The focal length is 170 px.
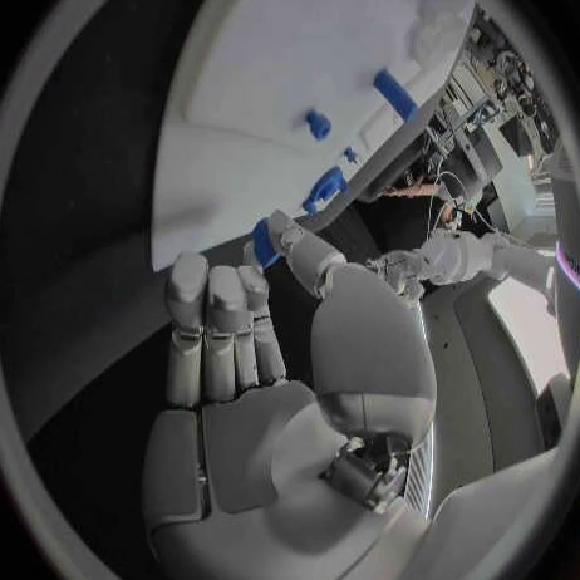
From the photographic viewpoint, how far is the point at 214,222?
141mm

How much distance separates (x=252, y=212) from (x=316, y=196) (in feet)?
0.361

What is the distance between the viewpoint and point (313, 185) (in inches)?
8.60

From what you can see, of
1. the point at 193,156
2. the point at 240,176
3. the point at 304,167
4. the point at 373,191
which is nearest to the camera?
the point at 193,156

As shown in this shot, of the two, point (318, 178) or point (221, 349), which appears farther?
point (318, 178)

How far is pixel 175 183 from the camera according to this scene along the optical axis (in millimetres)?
77

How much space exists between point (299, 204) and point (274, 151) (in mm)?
139

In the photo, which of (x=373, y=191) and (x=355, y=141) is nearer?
(x=355, y=141)

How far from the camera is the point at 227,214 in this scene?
0.146 metres

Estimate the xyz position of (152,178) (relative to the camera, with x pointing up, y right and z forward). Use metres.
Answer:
(0.050, -0.077, 0.068)

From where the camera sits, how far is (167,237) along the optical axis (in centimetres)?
10.7

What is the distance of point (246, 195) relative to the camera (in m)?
0.141

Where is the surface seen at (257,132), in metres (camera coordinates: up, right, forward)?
(0.070, -0.018, 0.077)

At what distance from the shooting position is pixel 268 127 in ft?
0.257

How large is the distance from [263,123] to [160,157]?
56 mm

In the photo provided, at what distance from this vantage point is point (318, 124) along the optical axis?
8.4 cm

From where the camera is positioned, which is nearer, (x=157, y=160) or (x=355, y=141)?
(x=157, y=160)

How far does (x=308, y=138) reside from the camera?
113 millimetres

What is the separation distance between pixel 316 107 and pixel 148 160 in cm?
10.4

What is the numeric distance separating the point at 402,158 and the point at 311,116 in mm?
1583

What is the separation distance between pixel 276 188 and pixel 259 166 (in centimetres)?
5.0

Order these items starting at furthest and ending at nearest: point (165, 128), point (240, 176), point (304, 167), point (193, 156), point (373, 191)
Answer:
point (373, 191)
point (304, 167)
point (240, 176)
point (193, 156)
point (165, 128)

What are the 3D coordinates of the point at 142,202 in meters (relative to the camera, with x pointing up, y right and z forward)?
(0.042, -0.088, 0.073)
